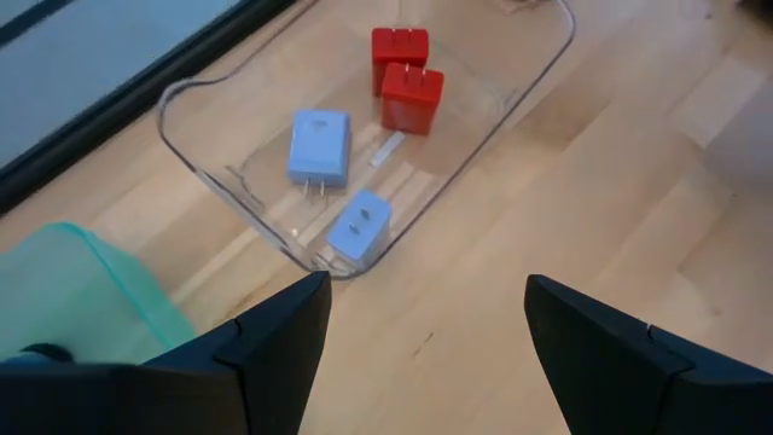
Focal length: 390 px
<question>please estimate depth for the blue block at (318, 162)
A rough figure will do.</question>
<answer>0.31 metres.</answer>
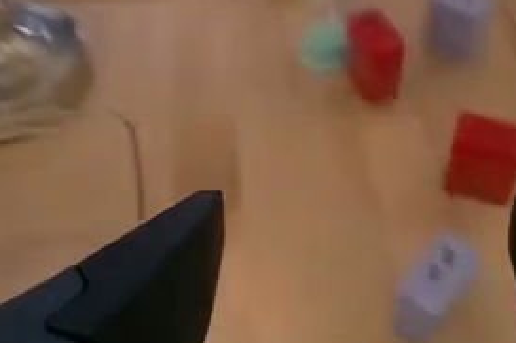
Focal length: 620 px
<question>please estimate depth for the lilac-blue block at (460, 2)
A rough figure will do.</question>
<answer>0.47 metres.</answer>
